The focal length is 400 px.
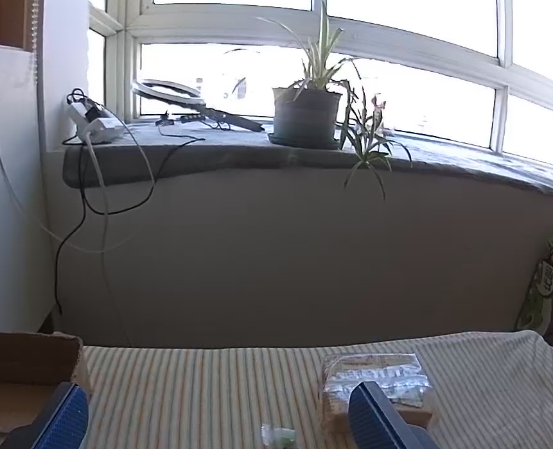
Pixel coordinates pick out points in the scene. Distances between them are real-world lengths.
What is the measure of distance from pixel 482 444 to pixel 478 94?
1651mm

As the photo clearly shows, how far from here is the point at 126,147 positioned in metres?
0.67

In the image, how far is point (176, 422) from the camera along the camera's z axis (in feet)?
1.05

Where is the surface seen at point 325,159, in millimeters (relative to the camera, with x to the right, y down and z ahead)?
(93, -123, 736)

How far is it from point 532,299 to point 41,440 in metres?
1.15

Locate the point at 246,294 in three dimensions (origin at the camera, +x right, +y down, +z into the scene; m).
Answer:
(-0.058, 0.138, 0.768)

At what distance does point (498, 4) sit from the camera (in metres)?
1.43

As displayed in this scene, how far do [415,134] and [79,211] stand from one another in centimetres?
132.1

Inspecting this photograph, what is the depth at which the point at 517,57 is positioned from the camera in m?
1.50

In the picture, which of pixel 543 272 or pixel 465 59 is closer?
pixel 543 272

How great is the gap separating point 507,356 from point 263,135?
2.243 ft

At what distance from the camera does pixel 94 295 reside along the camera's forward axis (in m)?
0.71

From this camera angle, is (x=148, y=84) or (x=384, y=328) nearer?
(x=384, y=328)

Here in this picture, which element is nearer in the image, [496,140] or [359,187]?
[359,187]

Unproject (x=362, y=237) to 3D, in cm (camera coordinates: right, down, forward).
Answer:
(17.4, 2.3, 78.6)

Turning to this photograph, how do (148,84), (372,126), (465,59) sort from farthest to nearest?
(465,59), (148,84), (372,126)

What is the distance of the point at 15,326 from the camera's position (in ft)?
1.75

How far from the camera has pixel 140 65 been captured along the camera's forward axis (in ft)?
4.32

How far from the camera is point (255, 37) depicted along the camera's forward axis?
4.396ft

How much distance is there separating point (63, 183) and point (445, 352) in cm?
69.3

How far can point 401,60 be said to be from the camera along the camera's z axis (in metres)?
1.45

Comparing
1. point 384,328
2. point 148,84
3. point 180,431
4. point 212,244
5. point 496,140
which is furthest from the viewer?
point 496,140

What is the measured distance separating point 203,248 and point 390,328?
46.2 cm
